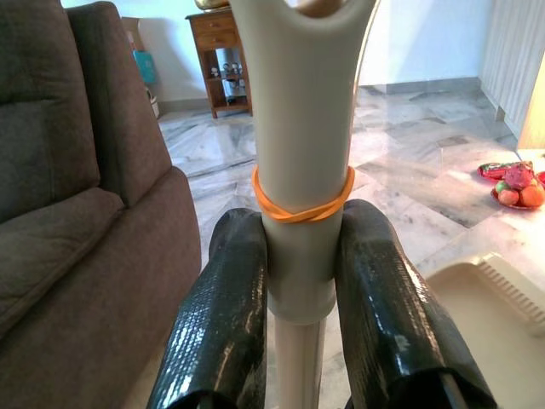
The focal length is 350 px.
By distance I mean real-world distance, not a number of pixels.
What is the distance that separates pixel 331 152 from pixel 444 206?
1.414 m

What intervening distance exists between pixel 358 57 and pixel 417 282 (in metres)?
0.044

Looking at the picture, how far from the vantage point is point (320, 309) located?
10.4 centimetres

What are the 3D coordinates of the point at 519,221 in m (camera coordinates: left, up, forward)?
(-0.851, -0.064, 1.200)

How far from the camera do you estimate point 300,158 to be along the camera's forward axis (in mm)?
68

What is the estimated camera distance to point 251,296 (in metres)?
0.066

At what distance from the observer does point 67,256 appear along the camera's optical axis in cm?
59.7

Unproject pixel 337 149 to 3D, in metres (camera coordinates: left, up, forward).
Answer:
(-0.013, 0.011, 0.070)

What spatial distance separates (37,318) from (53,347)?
60 mm

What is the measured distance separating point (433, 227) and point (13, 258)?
3.954 feet

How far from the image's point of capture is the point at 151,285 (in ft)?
2.660

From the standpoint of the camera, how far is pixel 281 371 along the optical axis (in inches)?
5.13

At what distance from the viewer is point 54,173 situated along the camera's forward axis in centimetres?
66.0

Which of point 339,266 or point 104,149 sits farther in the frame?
point 104,149

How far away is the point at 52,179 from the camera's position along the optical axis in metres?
0.658

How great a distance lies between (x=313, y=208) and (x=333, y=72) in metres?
0.027

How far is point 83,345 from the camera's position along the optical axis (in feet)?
2.043

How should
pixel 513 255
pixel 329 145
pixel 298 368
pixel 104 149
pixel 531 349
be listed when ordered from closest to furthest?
1. pixel 329 145
2. pixel 298 368
3. pixel 531 349
4. pixel 104 149
5. pixel 513 255

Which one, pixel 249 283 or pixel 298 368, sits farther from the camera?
pixel 298 368

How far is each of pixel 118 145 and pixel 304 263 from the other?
0.785m

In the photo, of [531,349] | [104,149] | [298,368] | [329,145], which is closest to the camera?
[329,145]

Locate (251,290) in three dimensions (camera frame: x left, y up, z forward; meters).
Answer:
(0.004, -0.017, 0.068)
